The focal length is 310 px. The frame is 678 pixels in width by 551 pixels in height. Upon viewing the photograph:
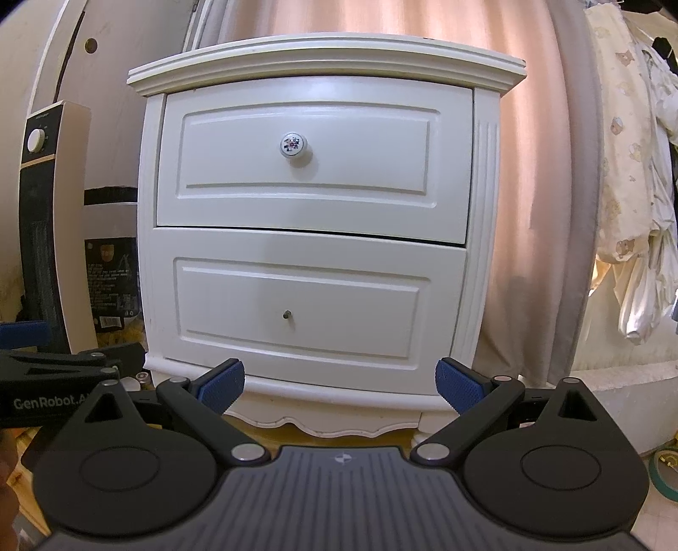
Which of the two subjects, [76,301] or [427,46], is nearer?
[427,46]

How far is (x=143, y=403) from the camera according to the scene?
2.98 inches

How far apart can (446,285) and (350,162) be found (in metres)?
0.173

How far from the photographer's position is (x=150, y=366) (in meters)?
0.405

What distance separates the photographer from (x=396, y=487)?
46 mm

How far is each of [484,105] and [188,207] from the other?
0.375m

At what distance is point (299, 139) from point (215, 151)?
0.373 feet

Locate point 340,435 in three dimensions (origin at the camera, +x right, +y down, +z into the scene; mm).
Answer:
(1, 222, 435)

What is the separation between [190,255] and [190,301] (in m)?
0.061

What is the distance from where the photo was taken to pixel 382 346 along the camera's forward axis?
36.3 cm

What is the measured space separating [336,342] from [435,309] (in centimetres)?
12.1

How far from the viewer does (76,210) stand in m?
0.365

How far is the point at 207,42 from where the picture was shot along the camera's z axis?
2.139 ft

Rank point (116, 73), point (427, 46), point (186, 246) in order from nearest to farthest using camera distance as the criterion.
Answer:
point (427, 46)
point (186, 246)
point (116, 73)

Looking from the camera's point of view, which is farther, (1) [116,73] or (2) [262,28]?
(2) [262,28]

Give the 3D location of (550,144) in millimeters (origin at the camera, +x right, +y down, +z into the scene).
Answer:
(575, -391, 655)

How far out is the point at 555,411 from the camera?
0.208ft

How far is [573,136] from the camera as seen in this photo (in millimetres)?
622

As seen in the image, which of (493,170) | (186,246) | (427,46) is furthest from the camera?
(186,246)

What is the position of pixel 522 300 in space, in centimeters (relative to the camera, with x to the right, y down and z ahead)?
(52.8, 3.8, 80.1)

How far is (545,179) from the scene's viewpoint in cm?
69.7

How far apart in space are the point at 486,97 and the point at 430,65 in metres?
0.075

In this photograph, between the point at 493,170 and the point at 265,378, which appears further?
the point at 265,378
